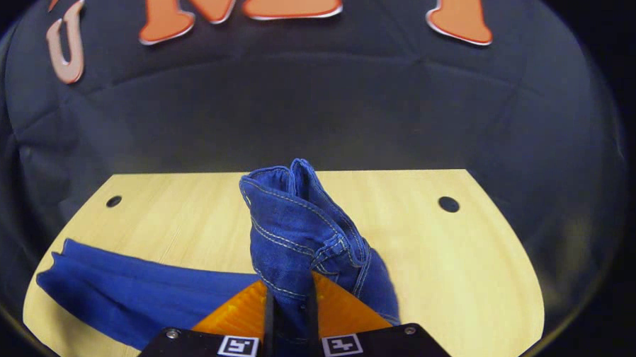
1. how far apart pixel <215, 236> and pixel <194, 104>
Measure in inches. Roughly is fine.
Around 12 in.
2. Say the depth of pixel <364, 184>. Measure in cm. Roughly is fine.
Around 43 cm.
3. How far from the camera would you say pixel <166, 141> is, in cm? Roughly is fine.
Around 44 cm.
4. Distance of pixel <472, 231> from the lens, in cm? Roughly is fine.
Around 31 cm.
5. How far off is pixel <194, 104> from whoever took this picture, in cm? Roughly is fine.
Around 39 cm.
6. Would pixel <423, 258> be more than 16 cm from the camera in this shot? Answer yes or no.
Yes.
